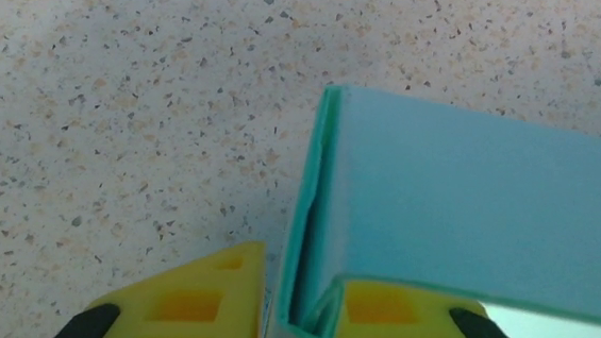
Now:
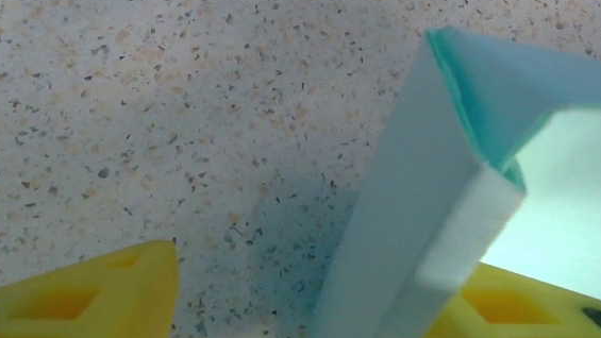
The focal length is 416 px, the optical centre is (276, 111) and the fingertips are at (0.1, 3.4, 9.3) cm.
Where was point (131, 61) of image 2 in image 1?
[106, 109]
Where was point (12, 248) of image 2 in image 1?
out of view
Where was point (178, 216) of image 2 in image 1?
[145, 264]
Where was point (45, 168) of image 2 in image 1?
[22, 217]
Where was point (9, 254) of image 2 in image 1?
out of view
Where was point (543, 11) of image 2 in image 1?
[546, 38]
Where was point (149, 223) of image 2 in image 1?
[117, 271]
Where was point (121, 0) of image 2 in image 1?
[98, 48]
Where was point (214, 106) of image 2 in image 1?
[185, 154]
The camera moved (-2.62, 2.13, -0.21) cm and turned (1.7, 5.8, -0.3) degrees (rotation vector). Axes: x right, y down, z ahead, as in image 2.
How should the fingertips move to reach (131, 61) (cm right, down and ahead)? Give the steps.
Same point in image 1: (106, 109)
Lens distortion: small
Corrected for the turn = (106, 109) rotated by (-1.7, -5.8, 0.3) degrees = (54, 121)
Shift in x = 54 − 131 = -77 px
Pixels from centre = 54 − 276 = -222 px
Depth = (focal length × move right − pixels from centre × move ahead) ÷ shift = (416 × (-2.62) − (-222) × (-0.21)) ÷ (-77) = (-1089.92 − 46.62) ÷ (-77) = -1136.54 ÷ (-77) = 14.8 cm
Right of the camera = (x − centre x) × depth ÷ focal length = (131 − 276) × 14.8 ÷ 416 = -5.2 cm
Down from the camera = (y − centre y) × depth ÷ focal length = (61 − 111) × 14.8 ÷ 416 = -1.8 cm
Offset = (right, down, depth) − fingertips = (-5.2, -1.8, 14.8) − (0.1, 3.4, 9.3) = (-5.3, -5.2, 5.5) cm
Between the fingers? no
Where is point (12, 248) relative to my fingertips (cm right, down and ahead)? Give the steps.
Same point in image 1: out of view, so can't triangulate
Depth by eye ≈ 12.2 cm
Right of the camera ≈ -7.9 cm
Down from the camera ≈ 4.1 cm
Offset = (right, down, depth) − fingertips = (-7.9, 4.1, 12.2) − (0.1, 3.4, 9.3) = (-8.0, 0.7, 2.9) cm
Between the fingers? no
